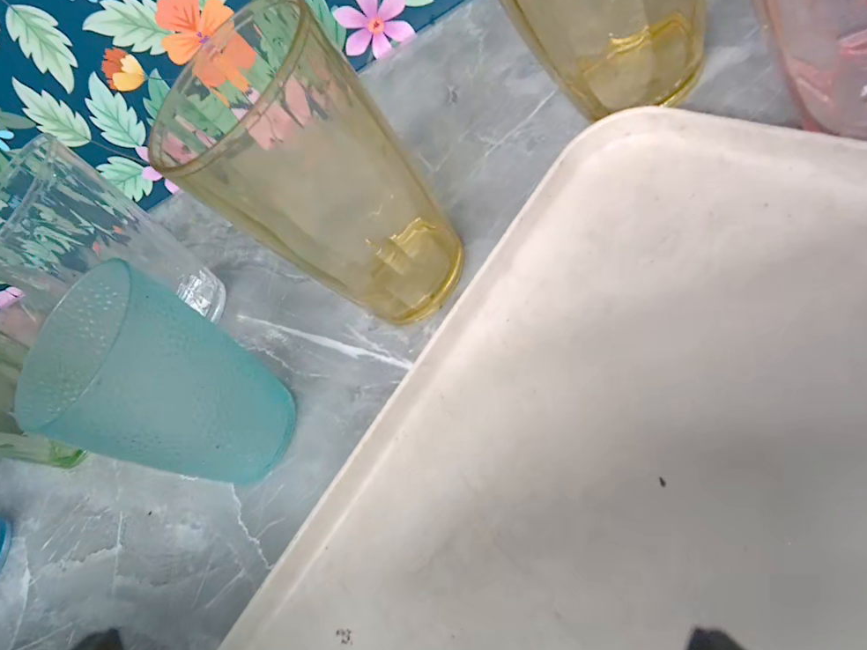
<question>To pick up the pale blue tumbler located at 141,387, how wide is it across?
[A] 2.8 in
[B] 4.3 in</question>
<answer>A</answer>
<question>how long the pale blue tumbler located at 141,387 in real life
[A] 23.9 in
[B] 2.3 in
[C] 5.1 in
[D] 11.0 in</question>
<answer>C</answer>
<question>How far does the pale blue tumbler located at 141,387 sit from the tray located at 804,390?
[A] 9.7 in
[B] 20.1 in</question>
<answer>A</answer>
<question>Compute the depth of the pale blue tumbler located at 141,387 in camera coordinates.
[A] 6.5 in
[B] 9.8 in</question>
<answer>B</answer>
